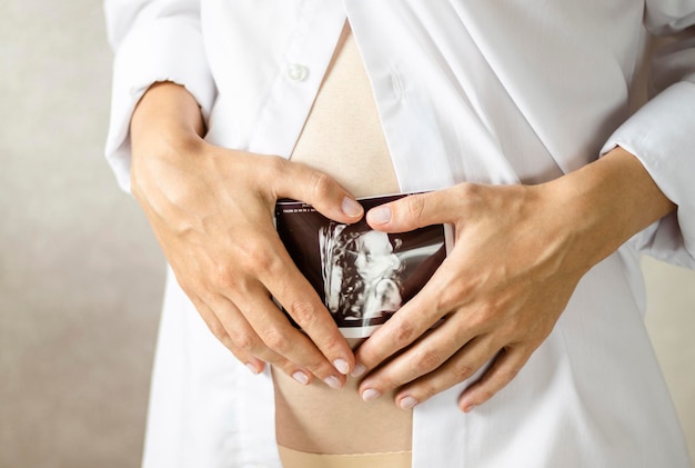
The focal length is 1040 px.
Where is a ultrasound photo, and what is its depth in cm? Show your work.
Location: (360, 264)
Endpoints: (280, 237), (426, 281)
Span in the image = sqrt((426 - 280)**2 + (281 - 237)**2) = 152 px
Actual span ~ 8.8 cm
Distance from the camera = focal length * actual span / span in the image = 1040 * 8.8 / 152 = 60.2 cm
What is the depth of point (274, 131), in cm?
63.1
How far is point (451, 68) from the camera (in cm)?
62.5
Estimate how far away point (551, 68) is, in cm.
63.4
